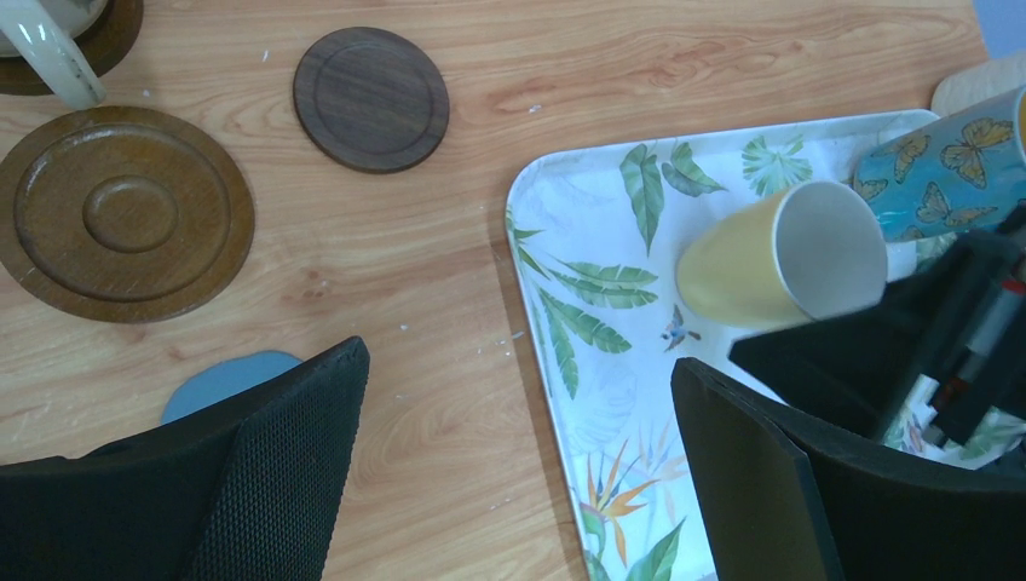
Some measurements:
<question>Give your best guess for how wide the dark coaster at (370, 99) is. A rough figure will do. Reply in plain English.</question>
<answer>From the image, the width of the dark coaster at (370, 99) is estimated at 9 centimeters.</answer>
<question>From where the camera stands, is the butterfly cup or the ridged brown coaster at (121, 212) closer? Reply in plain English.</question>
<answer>Between the butterfly cup and the ridged brown coaster at (121, 212), the one more in the foreground is the ridged brown coaster.</answer>
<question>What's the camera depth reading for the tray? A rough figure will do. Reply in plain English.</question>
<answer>The camera sees the tray at a depth of 34 centimeters.</answer>
